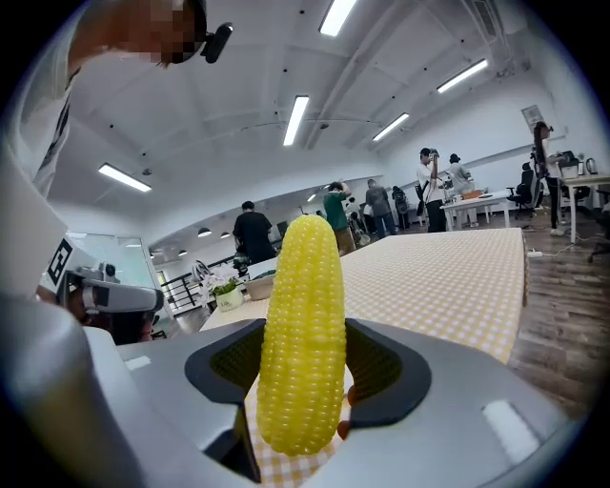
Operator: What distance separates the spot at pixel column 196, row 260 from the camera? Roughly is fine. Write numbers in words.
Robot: Two hundred thirty-eight centimetres
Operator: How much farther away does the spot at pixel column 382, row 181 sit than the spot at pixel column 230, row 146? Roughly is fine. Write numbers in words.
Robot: Two hundred six centimetres
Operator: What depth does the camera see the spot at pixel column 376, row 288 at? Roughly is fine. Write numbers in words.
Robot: Forty centimetres
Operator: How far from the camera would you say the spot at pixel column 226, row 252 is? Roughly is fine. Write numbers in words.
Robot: Six hundred seventy-three centimetres
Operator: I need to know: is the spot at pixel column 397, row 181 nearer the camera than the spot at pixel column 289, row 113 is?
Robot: No
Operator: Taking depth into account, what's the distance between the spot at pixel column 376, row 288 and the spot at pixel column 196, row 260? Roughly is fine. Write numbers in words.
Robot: Three hundred four centimetres
